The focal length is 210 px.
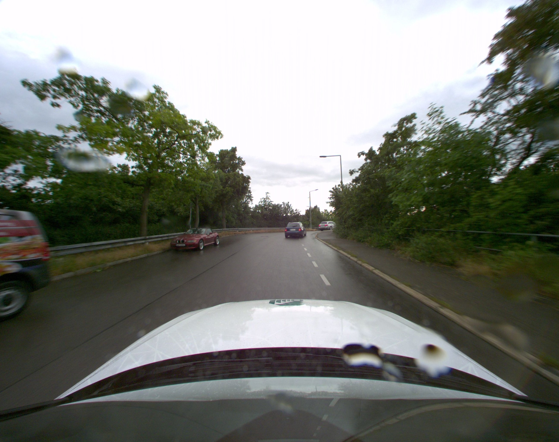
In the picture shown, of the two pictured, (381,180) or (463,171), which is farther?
(381,180)

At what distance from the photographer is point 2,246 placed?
138 inches

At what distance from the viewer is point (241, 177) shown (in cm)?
2225

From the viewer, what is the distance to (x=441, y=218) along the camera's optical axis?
26.6 ft

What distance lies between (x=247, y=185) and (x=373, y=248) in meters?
18.4

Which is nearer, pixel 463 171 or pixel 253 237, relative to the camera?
pixel 463 171

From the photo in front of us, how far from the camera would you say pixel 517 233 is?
16.9 feet

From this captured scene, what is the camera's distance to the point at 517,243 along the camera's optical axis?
16.4 ft

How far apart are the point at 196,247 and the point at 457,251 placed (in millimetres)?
11416

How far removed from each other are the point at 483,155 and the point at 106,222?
21.1 meters

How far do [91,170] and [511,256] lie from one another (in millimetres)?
13319

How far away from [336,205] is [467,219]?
1533cm

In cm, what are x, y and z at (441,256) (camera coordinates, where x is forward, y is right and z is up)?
(654, 495, -112)

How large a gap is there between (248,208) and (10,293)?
3589 centimetres

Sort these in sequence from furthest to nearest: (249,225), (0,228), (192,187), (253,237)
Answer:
(249,225)
(253,237)
(192,187)
(0,228)

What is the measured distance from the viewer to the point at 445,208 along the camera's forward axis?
681cm

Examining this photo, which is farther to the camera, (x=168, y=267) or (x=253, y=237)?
(x=253, y=237)

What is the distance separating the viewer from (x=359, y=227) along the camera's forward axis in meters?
14.9

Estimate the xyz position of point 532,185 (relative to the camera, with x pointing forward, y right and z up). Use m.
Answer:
(5.48, 6.53, 0.89)

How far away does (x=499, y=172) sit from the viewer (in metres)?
6.72

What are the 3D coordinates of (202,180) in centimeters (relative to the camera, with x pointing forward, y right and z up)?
(1733, -670, 319)

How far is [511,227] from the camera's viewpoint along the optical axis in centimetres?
525

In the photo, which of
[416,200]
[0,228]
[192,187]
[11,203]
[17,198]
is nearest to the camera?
[0,228]
